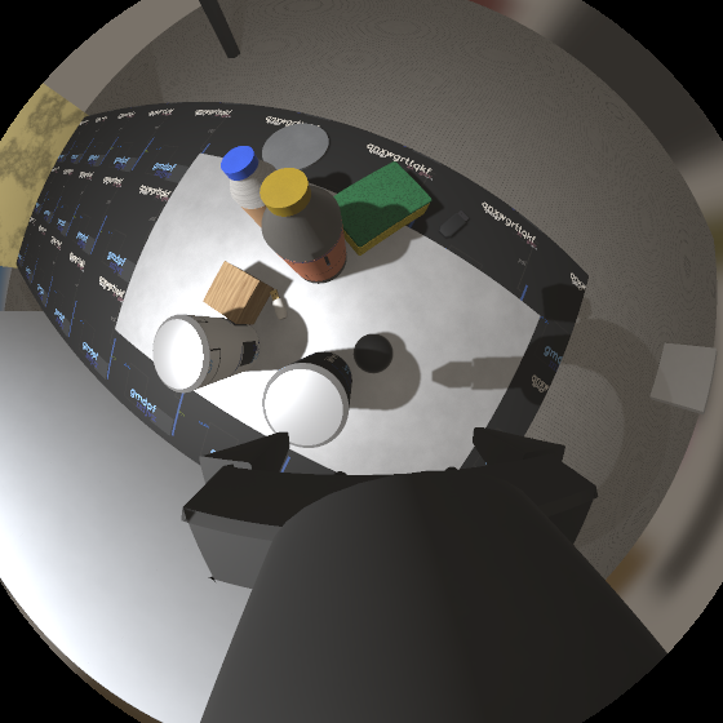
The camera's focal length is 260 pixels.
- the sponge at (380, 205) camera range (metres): 0.247
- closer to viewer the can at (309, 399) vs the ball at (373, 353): can
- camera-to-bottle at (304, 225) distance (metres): 0.156
